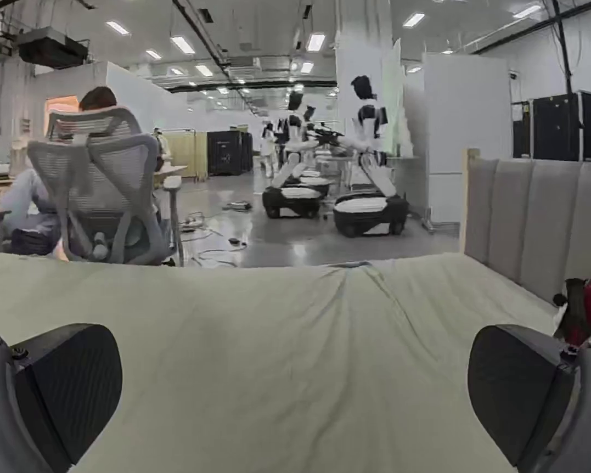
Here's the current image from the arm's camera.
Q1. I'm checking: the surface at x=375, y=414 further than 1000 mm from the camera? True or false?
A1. False.

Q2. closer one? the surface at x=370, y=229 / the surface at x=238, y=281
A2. The surface at x=238, y=281.

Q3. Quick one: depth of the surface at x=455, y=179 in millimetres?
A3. 2774 mm.

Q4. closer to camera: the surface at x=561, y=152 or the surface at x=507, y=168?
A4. The surface at x=507, y=168.

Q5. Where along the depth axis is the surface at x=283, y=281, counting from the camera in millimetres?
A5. 933 mm.

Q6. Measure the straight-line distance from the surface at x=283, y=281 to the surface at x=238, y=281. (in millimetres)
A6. 133 mm.

